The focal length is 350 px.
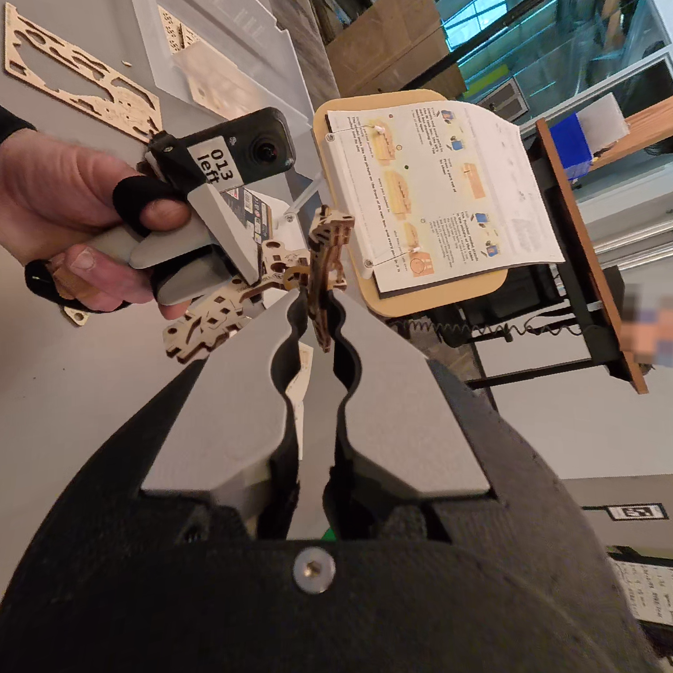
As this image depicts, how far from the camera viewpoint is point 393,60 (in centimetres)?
294.1

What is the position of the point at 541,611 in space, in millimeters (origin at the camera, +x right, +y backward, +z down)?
(26, -48, 35)

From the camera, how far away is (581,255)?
5.092 feet

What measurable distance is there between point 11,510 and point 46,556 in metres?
0.293

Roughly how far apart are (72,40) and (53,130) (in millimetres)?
145

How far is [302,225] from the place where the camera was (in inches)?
27.94

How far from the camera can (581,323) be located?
158.3 cm

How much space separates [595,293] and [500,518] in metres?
1.934

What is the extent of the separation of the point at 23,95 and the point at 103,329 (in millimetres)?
250

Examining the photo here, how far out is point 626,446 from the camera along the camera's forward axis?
404.6 centimetres

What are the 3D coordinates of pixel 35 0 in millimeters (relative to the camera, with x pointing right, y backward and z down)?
(-337, -365, -377)

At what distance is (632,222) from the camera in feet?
12.165

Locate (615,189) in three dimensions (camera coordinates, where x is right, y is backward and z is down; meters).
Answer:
(2.532, -3.322, -1.351)

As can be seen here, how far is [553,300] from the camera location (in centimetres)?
221.7

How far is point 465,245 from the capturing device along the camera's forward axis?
53.1 cm

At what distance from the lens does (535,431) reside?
14.617 ft

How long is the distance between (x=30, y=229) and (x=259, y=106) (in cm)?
49.5

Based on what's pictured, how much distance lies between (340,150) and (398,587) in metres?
0.547
